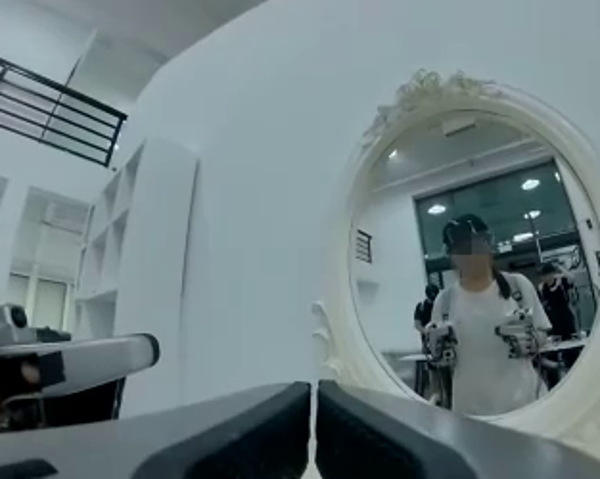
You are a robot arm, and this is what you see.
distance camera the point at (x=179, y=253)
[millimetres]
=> 1121
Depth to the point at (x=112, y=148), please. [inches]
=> 125.8
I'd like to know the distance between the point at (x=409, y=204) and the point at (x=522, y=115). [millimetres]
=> 274
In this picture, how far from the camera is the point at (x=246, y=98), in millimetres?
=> 1113
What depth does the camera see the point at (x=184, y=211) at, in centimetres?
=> 118.8
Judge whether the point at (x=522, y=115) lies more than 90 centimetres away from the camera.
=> no
